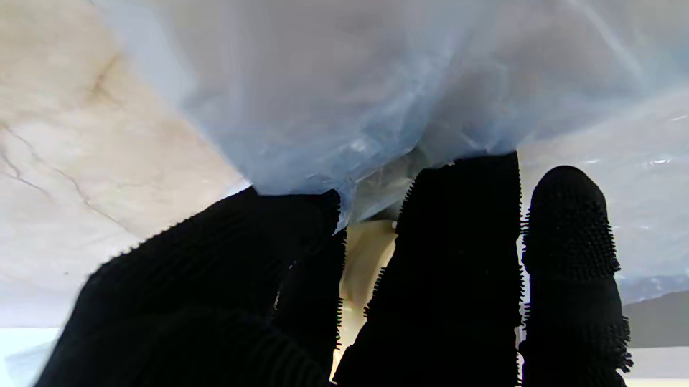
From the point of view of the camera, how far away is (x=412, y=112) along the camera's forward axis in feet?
0.316

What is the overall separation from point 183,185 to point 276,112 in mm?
73

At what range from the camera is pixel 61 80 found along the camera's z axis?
0.092 m

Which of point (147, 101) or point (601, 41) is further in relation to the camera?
point (147, 101)

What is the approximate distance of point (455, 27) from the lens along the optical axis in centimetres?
7.4

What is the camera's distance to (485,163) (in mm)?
106

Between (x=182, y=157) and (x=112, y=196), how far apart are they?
52 mm

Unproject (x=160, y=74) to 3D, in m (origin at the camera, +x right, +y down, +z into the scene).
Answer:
(-0.040, -0.026, 0.089)

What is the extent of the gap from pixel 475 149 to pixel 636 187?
9.4cm

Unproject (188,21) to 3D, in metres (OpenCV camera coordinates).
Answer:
(-0.028, -0.032, 0.073)

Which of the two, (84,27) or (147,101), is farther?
(147,101)

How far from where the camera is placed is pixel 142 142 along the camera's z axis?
0.120 metres

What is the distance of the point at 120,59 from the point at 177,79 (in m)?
0.011

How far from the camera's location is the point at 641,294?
1.420 ft

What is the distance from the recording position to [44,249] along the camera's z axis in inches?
9.24

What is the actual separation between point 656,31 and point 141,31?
4.05 inches

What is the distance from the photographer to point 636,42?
3.07 inches

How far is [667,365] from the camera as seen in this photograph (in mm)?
410

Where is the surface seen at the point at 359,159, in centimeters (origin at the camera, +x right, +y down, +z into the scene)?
(0.4, -0.9, 10.8)
